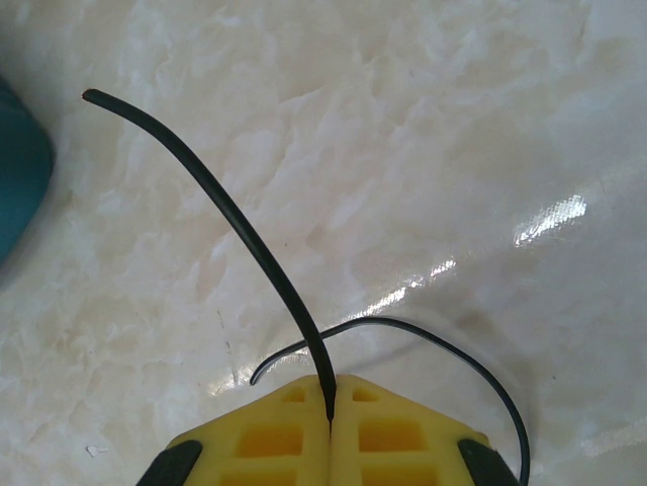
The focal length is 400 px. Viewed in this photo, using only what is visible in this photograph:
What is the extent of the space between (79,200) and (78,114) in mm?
53

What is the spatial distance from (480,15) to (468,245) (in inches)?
3.75

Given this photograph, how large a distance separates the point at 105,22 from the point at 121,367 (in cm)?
20.4

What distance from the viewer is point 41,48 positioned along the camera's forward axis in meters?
0.25

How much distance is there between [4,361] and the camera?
26.6 centimetres

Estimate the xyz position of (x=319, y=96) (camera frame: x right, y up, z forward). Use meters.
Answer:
(-0.002, 0.071, 0.188)

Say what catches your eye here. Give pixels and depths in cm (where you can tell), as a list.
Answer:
- held black cable (243, 233)
- table (455, 122): 16.7 cm

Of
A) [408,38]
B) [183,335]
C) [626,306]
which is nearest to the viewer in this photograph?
[626,306]

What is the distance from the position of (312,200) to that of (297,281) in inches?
1.55

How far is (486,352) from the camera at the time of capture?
0.16m

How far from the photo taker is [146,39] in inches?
8.82

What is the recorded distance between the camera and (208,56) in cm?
20.9

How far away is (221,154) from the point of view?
0.677ft

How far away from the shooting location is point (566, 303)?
15.2 cm

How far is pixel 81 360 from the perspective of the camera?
0.791 ft

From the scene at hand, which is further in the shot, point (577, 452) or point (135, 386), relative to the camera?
point (135, 386)

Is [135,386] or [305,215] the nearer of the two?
[305,215]

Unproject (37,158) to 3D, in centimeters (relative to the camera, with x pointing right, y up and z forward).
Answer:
(-17.0, 5.3, 23.4)
